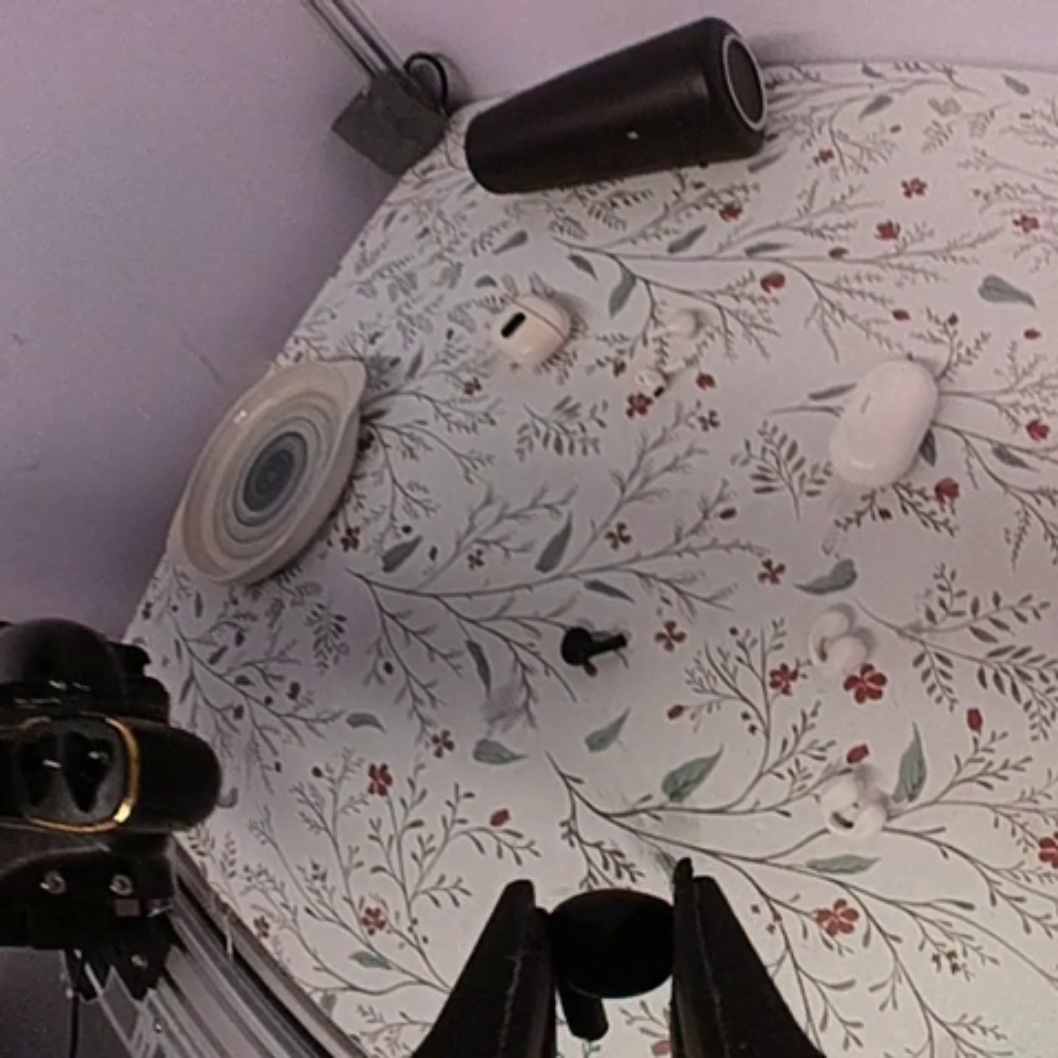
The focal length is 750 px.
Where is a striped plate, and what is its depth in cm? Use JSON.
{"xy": [274, 468], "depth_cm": 53.2}
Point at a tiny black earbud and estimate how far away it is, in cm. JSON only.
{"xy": [611, 946], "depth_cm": 8.0}
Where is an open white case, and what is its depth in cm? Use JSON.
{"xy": [530, 331], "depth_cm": 44.5}
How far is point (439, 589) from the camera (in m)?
0.417
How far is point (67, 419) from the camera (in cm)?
54.4
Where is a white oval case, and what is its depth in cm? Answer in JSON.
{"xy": [882, 419], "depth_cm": 31.3}
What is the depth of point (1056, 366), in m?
0.307
